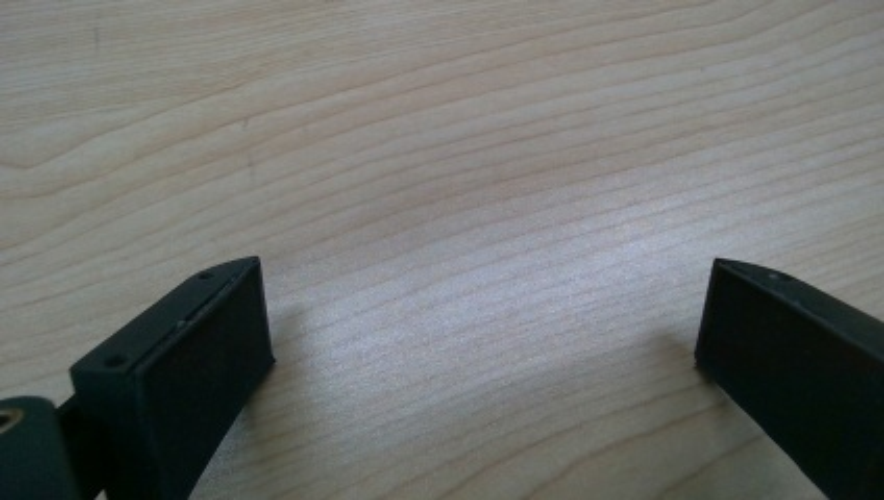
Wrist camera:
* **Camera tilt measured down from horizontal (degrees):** 65
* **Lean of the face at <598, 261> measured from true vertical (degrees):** 90
